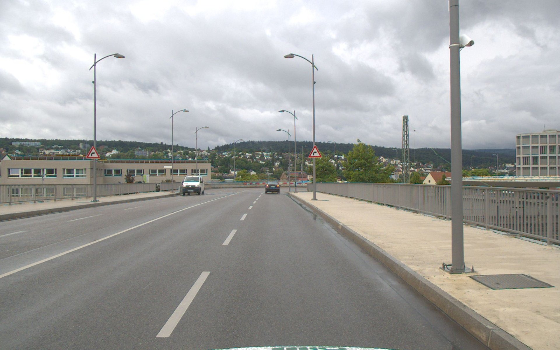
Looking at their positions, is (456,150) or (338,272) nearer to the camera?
(456,150)

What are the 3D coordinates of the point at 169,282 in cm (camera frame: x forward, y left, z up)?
(665, 163, -148)

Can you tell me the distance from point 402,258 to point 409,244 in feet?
5.05

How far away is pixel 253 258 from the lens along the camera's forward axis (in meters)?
8.51

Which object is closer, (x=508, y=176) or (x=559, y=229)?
(x=559, y=229)

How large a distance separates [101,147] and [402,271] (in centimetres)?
2522

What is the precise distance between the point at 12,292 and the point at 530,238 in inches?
359

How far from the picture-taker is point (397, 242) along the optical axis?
9.53 m

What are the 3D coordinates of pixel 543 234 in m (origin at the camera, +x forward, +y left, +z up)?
(8.89, -4.88, -1.13)

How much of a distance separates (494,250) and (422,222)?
15.9 feet

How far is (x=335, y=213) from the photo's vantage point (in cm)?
1712

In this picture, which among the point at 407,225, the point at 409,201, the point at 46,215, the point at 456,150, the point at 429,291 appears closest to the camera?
the point at 429,291

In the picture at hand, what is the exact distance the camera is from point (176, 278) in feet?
22.5

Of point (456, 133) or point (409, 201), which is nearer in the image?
point (456, 133)

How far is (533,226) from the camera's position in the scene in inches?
364

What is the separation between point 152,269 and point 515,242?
6674 mm

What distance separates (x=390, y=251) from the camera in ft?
27.8

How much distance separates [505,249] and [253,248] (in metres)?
4.79

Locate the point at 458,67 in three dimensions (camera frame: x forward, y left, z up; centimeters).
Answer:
(667, -246, 142)

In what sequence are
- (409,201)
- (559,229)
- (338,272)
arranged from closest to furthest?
(338,272), (559,229), (409,201)

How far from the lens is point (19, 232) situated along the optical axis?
12.9m

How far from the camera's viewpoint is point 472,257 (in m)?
7.66

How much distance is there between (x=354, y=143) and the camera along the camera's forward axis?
179ft
